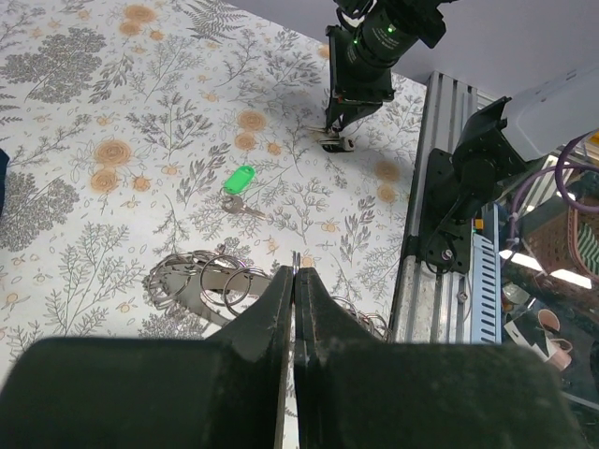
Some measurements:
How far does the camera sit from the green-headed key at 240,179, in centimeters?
I'd say 44.6 cm.
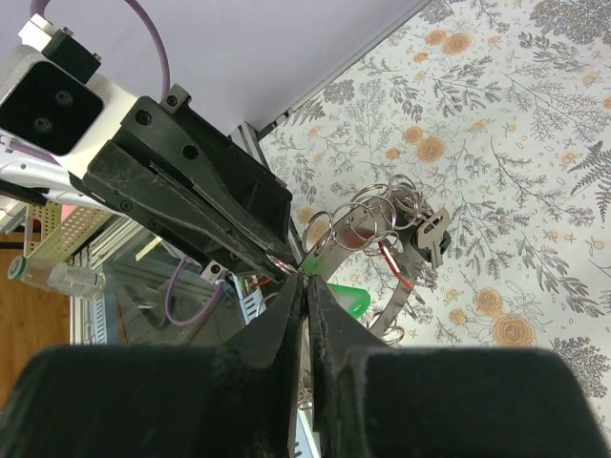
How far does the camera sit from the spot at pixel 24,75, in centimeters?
I'd say 17.4 cm.
